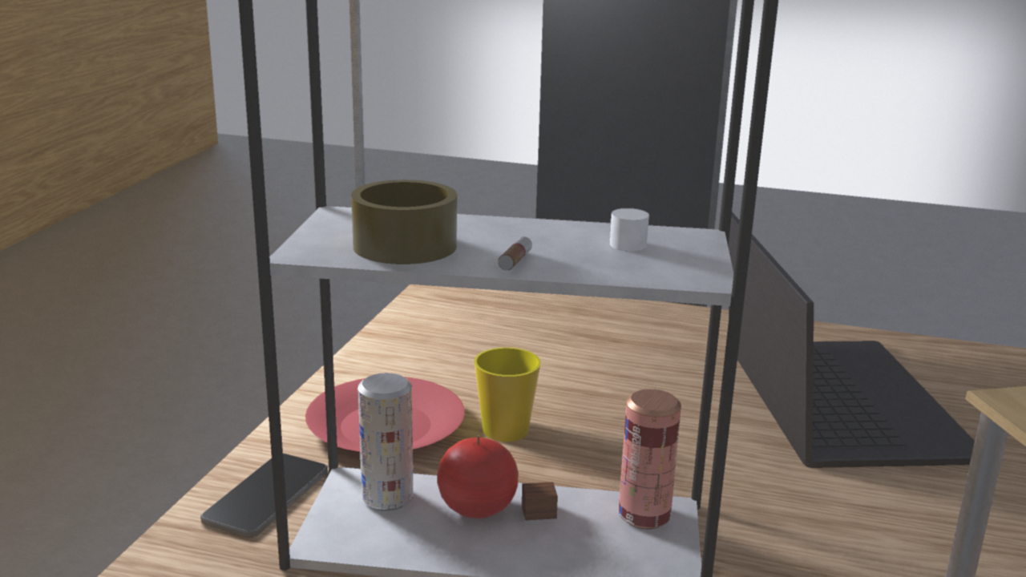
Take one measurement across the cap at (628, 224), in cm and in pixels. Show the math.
Actual size ≈ 3.8 cm
Edges: (627, 251), (630, 208)
Size in the image = √((630 − 627)² + (251 − 208)²) = 43 px
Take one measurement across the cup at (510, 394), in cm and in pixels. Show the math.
Actual size ≈ 6.4 cm
Edges: (478, 394), (535, 394)
Size in the image = 535 − 478 = 57 px
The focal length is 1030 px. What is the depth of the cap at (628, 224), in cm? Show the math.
Depth = focal length × actual size ÷ size in the image = 1030 × 3.8 ÷ 43 = 91.0 cm
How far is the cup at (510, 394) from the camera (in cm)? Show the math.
Depth = focal length × actual size ÷ size in the image = 1030 × 6.4 ÷ 57 = 115.6 cm
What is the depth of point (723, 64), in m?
2.540
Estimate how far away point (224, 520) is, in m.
1.033
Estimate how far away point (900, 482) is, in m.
1.144
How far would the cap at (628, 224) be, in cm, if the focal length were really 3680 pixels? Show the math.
Depth = focal length × actual size ÷ size in the image = 3680 × 3.8 ÷ 43 = 325.2 cm
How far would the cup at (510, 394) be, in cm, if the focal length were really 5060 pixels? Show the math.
Depth = focal length × actual size ÷ size in the image = 5060 × 6.4 ÷ 57 = 568.1 cm
